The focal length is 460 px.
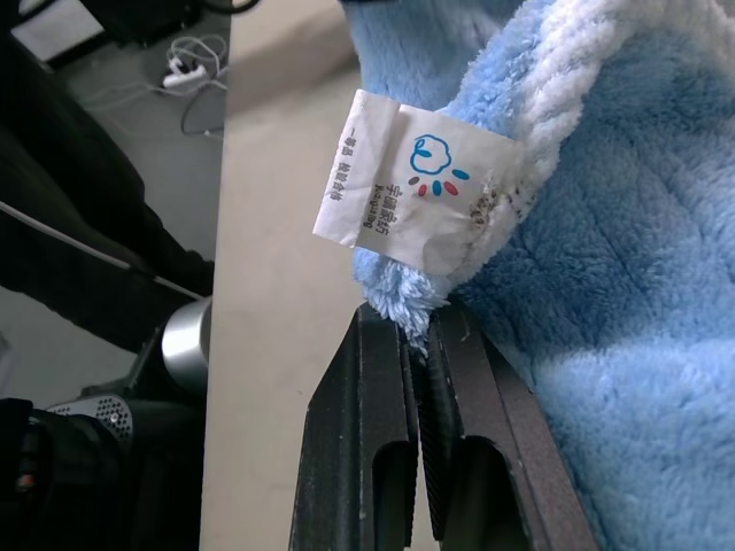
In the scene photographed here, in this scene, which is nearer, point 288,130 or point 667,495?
point 667,495

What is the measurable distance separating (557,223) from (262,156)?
188 mm

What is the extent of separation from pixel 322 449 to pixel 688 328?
6.9 centimetres

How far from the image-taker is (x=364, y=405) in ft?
0.208

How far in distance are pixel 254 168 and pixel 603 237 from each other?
7.57 inches

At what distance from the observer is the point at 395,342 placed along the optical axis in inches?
2.84

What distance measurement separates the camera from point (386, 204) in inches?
2.98

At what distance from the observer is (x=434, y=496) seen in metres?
0.069

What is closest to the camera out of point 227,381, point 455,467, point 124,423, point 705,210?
point 455,467

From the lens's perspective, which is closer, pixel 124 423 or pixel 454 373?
pixel 454 373

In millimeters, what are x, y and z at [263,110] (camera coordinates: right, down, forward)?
(-57, -97, 265)

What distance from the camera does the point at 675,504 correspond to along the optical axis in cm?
6.6

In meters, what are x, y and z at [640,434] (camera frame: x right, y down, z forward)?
(0.045, 0.026, 0.072)

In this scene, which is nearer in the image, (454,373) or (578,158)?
(454,373)

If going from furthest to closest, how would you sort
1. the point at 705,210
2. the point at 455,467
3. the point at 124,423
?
the point at 124,423
the point at 705,210
the point at 455,467

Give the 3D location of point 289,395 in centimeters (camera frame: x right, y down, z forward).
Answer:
(-2.7, 4.5, 17.1)

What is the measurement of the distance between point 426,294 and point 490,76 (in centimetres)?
3.9

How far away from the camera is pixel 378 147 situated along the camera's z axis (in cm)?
7.4

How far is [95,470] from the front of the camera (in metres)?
0.273

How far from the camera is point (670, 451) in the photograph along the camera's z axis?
0.228ft

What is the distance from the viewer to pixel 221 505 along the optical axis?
0.162 m

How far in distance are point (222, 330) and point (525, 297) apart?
0.145 meters

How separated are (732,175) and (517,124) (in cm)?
4.9
